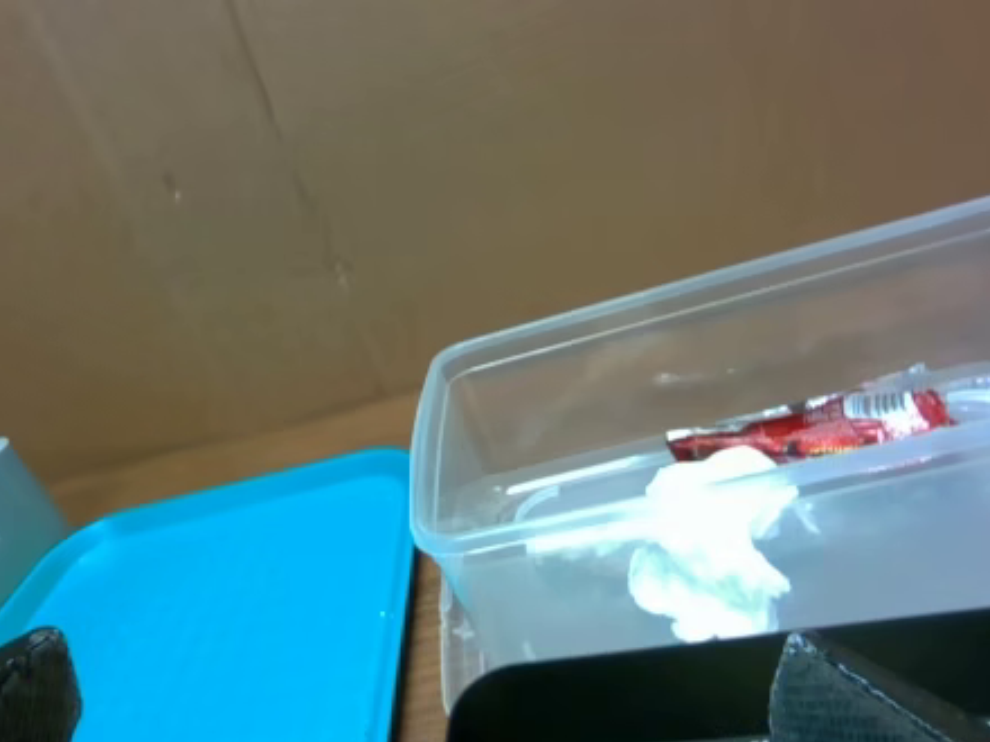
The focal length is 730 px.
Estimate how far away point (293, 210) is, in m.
0.59
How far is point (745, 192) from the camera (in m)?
0.54
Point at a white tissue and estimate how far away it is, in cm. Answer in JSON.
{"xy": [705, 581], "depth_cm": 26.8}
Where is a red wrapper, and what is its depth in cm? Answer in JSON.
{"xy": [840, 423], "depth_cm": 36.1}
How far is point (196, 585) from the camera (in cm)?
47.4
